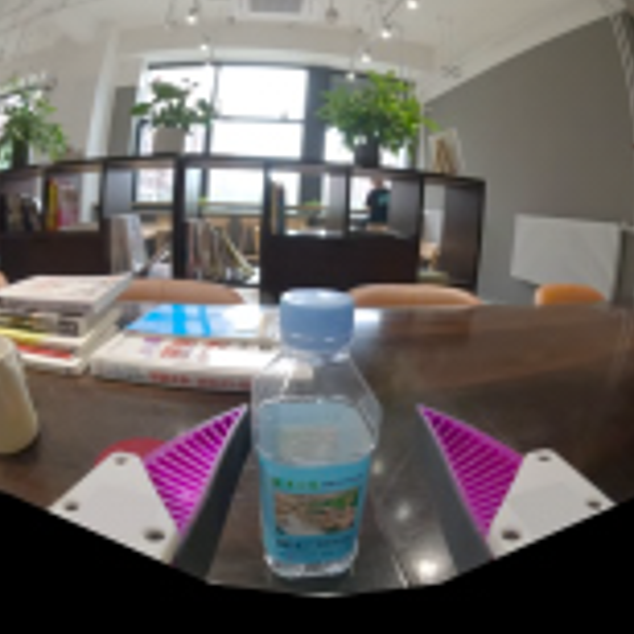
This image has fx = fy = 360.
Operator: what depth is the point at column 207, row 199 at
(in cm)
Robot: Close to 552.1 centimeters.
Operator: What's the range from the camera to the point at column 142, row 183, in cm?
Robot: 533.8 centimeters or so.
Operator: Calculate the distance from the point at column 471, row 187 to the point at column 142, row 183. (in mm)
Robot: Roughly 5497 millimeters in a straight line.
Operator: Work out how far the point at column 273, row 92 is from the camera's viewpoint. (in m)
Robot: Depth: 5.464 meters.
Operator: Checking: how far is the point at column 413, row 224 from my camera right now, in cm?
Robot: It's 172.8 centimeters away.
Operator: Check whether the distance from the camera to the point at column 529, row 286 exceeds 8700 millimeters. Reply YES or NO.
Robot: NO.
